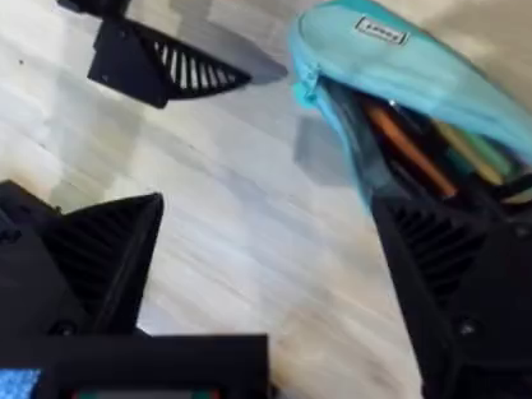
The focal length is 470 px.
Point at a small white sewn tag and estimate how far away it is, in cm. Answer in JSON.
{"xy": [373, 28], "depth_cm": 31.0}
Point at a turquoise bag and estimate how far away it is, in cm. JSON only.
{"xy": [361, 50], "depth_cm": 28.8}
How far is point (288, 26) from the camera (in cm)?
37.3
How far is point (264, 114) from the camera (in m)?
0.398
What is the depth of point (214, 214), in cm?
44.0
